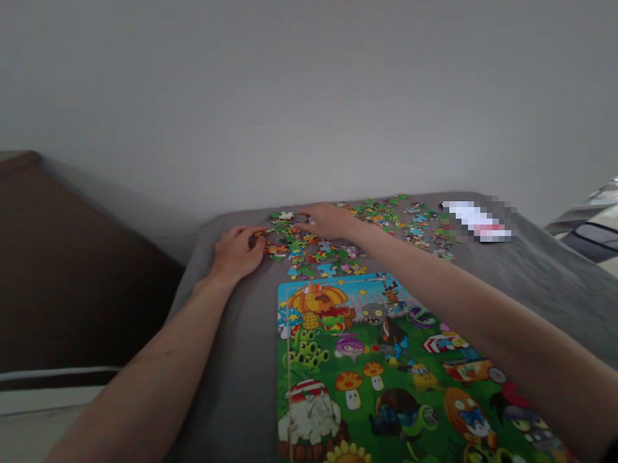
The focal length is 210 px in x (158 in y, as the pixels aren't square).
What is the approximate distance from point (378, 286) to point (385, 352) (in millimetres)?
111

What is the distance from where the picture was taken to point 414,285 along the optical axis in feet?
0.79

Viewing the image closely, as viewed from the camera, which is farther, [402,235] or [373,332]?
[402,235]

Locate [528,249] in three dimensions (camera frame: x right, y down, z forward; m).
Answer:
(0.406, 0.045, 0.346)

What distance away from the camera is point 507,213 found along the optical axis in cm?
45.2

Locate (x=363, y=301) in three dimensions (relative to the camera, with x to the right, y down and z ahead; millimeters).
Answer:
(81, 137, 297)

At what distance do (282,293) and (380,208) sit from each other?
32.3 cm

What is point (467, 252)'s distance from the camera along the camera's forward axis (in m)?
0.35

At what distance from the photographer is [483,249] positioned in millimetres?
355

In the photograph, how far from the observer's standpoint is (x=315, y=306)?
297mm

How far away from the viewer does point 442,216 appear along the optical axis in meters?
0.44

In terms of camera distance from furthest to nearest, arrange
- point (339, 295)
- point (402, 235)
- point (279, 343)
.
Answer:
point (402, 235) → point (339, 295) → point (279, 343)

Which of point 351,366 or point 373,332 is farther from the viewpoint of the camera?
point 373,332

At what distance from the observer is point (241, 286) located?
33.2 centimetres

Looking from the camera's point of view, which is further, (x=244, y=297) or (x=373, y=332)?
(x=244, y=297)

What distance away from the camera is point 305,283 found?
329 mm

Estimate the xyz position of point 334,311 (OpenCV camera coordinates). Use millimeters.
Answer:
(37, 151, 289)

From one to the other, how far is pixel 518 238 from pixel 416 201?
22.0 cm

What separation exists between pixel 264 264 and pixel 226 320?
0.12m

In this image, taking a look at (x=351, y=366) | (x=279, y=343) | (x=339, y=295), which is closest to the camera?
(x=351, y=366)

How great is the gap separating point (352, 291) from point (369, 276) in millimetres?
45

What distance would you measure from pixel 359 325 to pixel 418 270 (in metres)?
0.13

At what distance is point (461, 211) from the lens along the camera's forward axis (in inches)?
16.34
